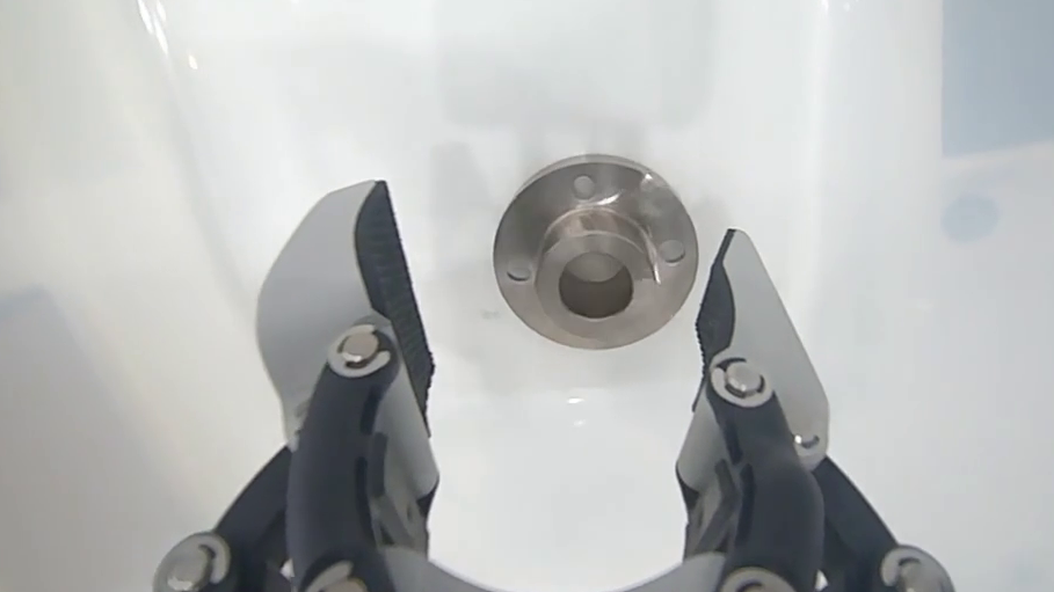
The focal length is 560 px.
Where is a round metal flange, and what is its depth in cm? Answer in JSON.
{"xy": [597, 245], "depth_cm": 14.1}
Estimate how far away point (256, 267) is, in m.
0.171
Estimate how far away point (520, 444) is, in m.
0.190
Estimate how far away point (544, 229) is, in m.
0.143
